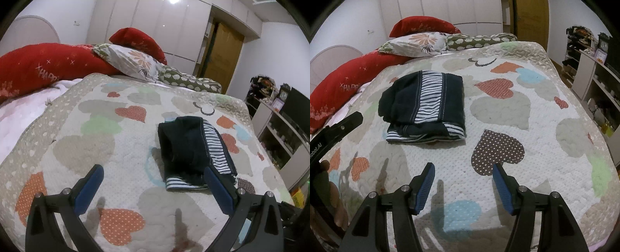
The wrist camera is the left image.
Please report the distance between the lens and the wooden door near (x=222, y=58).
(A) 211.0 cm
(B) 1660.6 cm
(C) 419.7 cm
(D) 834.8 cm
A
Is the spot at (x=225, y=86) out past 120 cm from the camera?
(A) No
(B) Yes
B
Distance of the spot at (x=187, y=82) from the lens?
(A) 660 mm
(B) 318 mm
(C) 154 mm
A
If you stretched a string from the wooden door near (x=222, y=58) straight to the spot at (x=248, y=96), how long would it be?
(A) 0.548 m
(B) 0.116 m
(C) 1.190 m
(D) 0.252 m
C
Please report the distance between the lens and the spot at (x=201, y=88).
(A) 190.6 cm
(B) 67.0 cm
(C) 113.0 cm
B
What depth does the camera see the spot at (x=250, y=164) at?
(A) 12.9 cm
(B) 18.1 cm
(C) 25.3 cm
C
